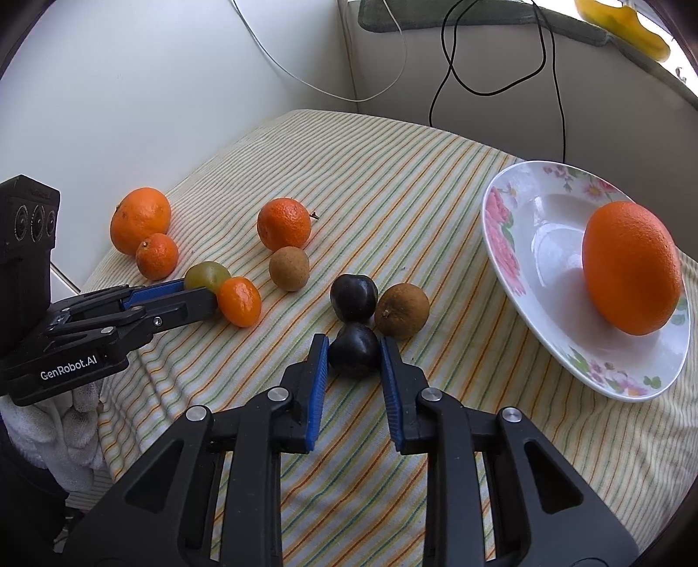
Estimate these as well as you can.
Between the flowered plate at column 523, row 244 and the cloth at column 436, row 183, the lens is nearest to the flowered plate.
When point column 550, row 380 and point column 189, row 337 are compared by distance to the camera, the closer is point column 550, row 380.
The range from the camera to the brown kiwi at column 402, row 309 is 12 cm.
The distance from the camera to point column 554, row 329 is 10 cm.
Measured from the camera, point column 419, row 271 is 15 cm away.
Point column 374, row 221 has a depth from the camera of 18 cm.
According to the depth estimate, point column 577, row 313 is 11 cm from the camera.
